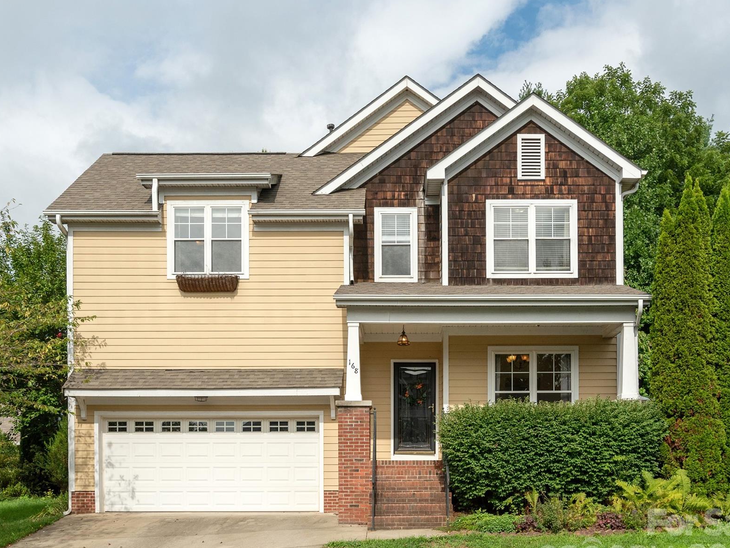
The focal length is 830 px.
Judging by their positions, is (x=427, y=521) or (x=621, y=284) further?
(x=621, y=284)

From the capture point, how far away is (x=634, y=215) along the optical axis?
25.6 meters

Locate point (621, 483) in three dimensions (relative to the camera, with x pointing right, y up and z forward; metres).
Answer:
(4.07, -3.33, 13.45)

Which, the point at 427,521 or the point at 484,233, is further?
the point at 484,233

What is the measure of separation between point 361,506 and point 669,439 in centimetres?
535

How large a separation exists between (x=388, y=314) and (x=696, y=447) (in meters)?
5.61

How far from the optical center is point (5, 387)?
1822 centimetres

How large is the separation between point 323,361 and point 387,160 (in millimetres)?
4453

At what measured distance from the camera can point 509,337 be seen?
55.0 ft

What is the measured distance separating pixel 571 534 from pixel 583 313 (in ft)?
13.8

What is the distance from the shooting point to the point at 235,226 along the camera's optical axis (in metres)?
16.4

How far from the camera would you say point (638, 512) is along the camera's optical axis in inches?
516

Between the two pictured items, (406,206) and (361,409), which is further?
(406,206)

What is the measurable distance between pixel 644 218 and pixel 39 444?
60.0 ft

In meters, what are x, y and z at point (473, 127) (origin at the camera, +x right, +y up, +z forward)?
(2.29, 3.10, 17.79)

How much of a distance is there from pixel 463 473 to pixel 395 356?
3.64 metres

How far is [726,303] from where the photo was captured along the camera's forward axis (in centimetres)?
1443

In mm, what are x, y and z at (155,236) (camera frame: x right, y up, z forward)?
(-4159, 735, 16301)

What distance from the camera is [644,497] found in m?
13.3

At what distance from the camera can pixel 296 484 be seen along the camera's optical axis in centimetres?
1569

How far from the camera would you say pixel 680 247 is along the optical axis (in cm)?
1479
